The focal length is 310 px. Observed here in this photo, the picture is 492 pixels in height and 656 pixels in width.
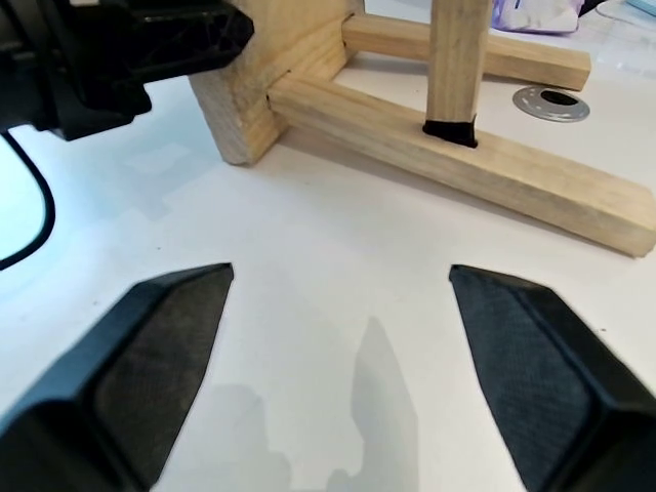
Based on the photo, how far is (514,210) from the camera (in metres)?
0.184

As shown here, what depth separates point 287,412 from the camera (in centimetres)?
12.0

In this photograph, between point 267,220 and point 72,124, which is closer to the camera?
point 72,124

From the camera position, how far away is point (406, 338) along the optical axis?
13.9 cm

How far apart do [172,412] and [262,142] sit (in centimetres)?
19.3

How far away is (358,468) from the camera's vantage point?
10.9cm

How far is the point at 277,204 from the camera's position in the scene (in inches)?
7.69

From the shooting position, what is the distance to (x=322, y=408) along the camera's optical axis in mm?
121

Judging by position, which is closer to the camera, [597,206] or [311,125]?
[597,206]

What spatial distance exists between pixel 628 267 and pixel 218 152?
26.0 cm

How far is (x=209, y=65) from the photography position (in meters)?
0.154

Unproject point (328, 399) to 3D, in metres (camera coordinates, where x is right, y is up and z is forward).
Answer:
(-0.002, -0.054, 0.123)

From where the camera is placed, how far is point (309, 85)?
0.708 ft

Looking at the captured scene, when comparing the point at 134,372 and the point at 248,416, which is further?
the point at 248,416

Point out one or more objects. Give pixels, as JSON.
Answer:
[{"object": "round cable grommet", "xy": [557, 100]}]

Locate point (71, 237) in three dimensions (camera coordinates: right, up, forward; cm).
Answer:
(-14.9, 1.4, 17.8)

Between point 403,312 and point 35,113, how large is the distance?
0.575 ft

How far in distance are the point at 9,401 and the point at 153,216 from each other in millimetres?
109
